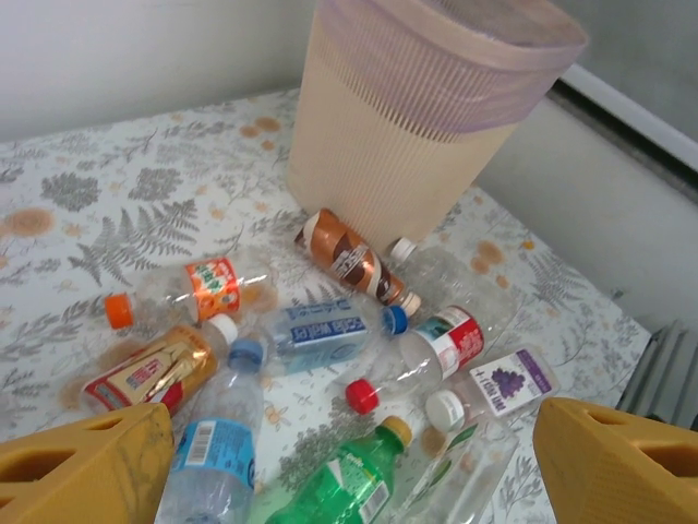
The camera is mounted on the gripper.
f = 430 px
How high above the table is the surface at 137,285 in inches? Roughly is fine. 0 inches
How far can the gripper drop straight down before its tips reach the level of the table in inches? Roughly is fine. 12 inches
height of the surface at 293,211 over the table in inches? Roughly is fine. 0 inches
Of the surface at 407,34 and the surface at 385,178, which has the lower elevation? the surface at 385,178
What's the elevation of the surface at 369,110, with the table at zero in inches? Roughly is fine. 8 inches
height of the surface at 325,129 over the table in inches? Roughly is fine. 5 inches
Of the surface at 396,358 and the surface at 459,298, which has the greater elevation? the surface at 396,358
